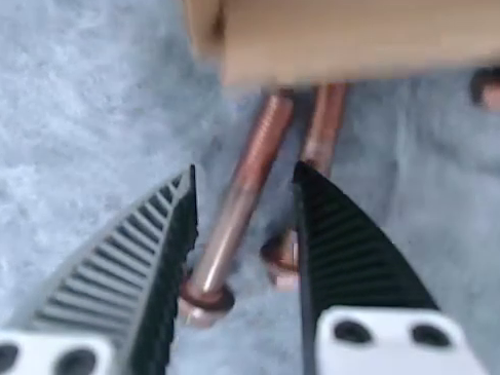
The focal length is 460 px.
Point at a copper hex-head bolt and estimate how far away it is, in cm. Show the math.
Position in the image: (206, 300)
Endpoints: (194, 324), (293, 104)
Size in the image = √((293 − 194)² + (324 − 104)²) = 241 px
Real size ≈ 6.8 cm
Distance = focal length × real size ÷ size in the image = 460 × 6.8 ÷ 241 = 13.0 cm
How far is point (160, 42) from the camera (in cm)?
12.7
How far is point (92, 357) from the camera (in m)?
0.071
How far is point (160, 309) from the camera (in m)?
0.092
